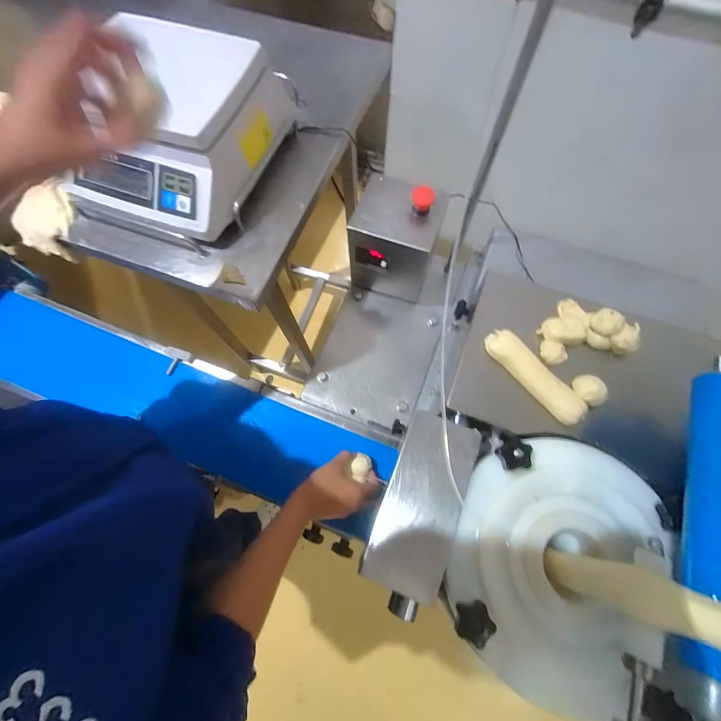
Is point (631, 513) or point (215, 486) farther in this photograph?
point (215, 486)

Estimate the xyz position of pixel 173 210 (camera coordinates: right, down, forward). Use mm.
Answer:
(-259, -208, 489)

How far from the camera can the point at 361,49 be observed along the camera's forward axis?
695mm

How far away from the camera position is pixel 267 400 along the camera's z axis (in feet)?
2.090

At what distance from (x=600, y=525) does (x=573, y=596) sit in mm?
79

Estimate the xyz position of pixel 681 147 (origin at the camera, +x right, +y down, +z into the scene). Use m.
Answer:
(0.602, -0.400, 0.662)

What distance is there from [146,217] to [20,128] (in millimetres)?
231

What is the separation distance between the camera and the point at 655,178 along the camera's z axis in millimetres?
687

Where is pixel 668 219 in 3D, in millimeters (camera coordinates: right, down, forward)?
(608, -278, 696)

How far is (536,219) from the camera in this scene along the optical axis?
0.766 metres

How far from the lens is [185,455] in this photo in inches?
23.95

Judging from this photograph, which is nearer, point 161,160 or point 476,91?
point 161,160

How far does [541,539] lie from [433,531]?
0.379 feet

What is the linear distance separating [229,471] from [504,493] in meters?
0.437

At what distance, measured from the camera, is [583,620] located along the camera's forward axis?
0.354 m

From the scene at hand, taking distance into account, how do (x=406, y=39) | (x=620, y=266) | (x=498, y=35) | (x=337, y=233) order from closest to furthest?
1. (x=620, y=266)
2. (x=498, y=35)
3. (x=406, y=39)
4. (x=337, y=233)

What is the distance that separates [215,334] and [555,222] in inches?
41.46

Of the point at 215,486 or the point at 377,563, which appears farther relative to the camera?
the point at 215,486

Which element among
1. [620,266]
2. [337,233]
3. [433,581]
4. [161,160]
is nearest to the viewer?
[433,581]

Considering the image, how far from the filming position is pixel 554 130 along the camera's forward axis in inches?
27.19

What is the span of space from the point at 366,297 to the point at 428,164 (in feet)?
2.223

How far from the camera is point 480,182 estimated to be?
0.557 meters

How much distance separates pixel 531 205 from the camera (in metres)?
0.755
